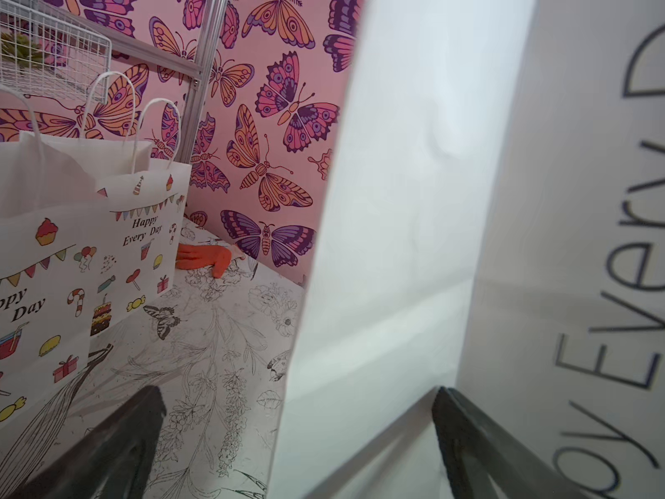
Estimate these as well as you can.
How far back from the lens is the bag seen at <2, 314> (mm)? about 265 mm
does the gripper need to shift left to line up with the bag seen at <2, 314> yes
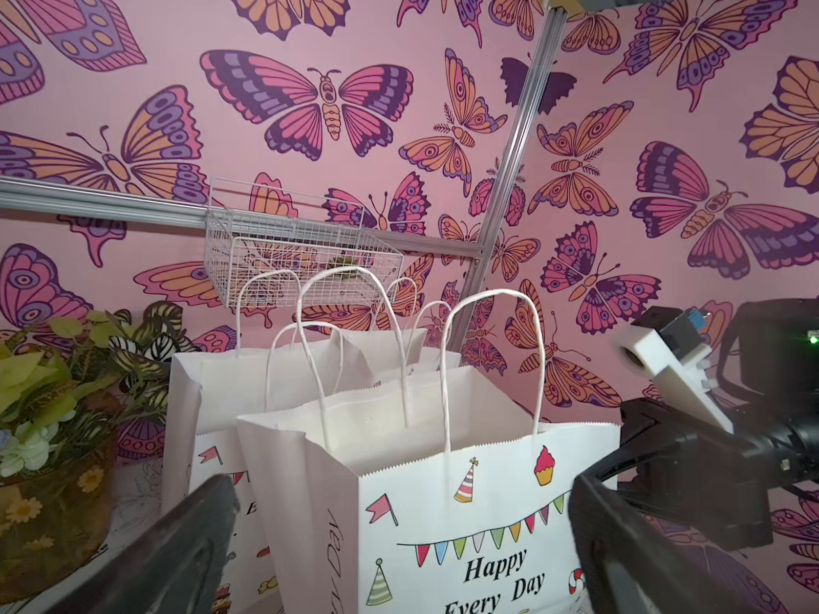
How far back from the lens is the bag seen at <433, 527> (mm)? about 215 mm
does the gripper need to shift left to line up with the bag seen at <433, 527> no
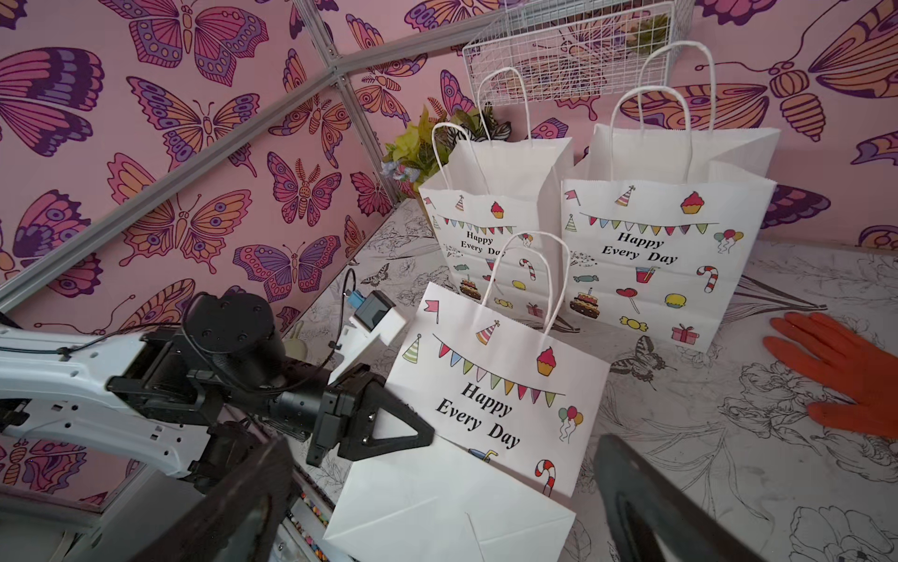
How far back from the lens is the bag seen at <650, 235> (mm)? about 401 mm
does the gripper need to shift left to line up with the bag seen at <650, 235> no
